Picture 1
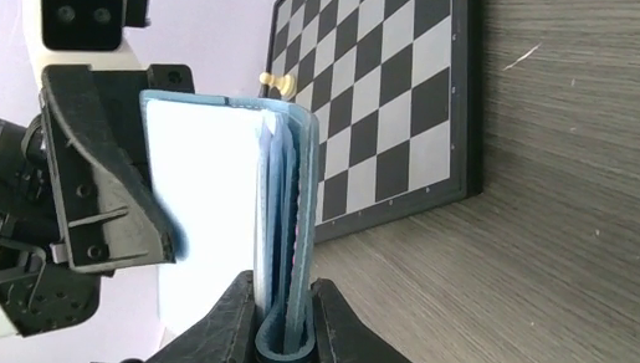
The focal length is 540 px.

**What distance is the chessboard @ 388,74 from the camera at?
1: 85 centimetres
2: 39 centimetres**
2

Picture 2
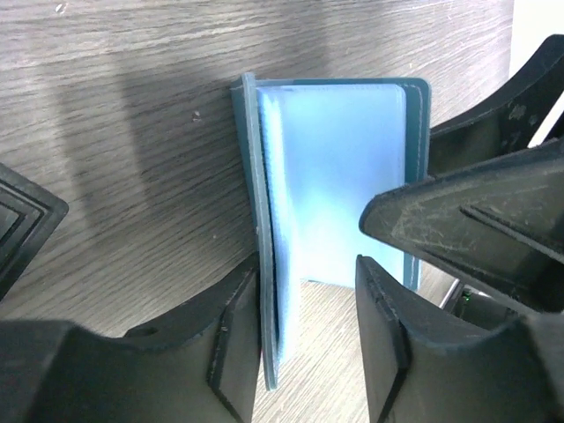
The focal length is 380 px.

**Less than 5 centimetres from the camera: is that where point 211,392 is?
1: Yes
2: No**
2

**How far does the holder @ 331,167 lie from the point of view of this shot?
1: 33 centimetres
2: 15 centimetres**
2

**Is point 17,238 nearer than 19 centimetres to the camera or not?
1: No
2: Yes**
2

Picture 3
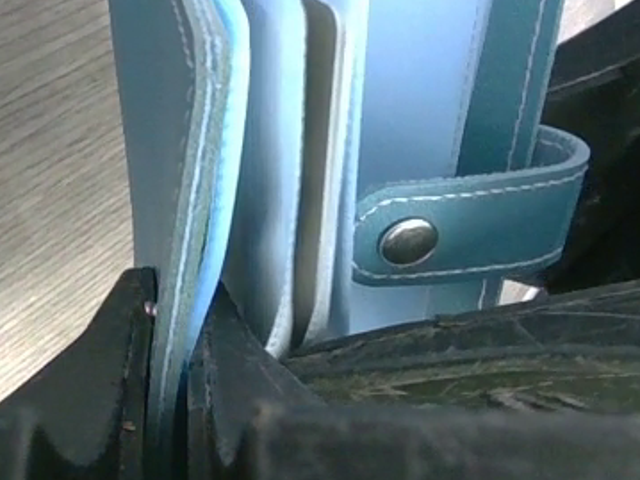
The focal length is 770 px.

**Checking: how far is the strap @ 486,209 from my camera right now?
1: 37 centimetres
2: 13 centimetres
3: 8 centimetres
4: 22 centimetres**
2

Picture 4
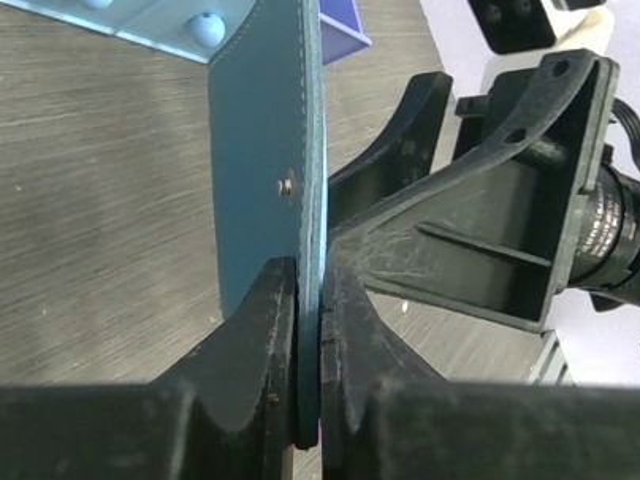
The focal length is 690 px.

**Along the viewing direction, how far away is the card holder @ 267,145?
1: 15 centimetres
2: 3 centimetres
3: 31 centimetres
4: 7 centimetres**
1

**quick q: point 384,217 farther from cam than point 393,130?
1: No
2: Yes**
1

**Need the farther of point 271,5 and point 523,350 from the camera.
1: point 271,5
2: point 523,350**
2

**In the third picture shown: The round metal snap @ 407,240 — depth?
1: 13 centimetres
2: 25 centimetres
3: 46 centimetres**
1

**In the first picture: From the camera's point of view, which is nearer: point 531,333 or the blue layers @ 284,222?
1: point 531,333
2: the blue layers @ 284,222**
2

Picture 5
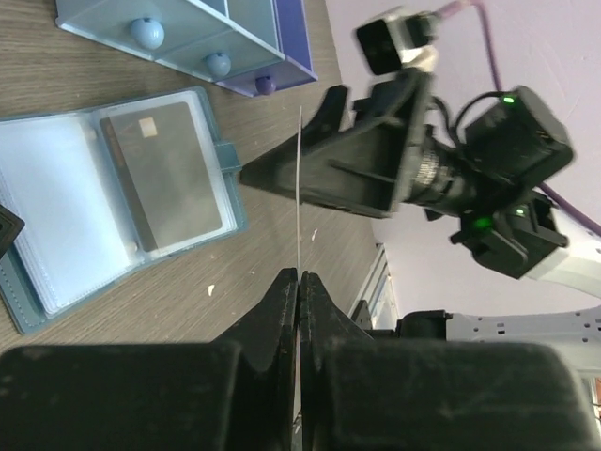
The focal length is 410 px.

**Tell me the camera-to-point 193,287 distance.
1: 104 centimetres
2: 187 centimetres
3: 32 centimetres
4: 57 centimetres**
3

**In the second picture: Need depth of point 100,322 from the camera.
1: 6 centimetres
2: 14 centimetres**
2

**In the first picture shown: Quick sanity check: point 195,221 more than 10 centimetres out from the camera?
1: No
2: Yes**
2

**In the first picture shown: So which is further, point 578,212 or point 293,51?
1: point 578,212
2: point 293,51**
2

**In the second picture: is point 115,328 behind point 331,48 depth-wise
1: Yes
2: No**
2

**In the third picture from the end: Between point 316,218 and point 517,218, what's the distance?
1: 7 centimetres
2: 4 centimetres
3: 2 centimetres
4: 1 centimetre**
2

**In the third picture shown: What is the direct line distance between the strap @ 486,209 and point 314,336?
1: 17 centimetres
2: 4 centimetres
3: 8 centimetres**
2

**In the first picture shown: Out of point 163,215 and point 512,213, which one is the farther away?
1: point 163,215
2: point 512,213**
2

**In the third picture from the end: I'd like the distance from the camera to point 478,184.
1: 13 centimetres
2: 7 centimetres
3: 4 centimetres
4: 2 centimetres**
1

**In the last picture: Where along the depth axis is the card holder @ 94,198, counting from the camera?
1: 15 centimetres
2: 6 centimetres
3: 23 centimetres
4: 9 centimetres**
3

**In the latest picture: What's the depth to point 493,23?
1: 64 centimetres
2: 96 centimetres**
1

